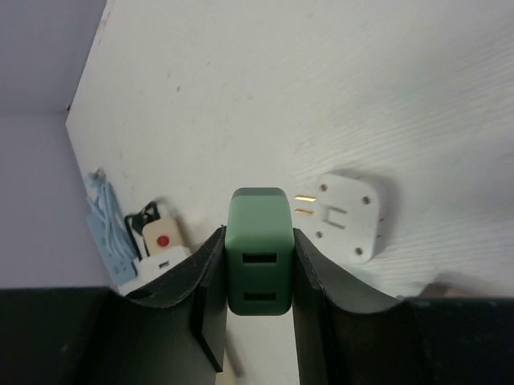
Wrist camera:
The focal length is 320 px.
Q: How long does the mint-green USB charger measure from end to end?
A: ~5.2cm
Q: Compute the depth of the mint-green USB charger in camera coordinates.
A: ~11.1cm
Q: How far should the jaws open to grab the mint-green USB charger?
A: ~2.4cm
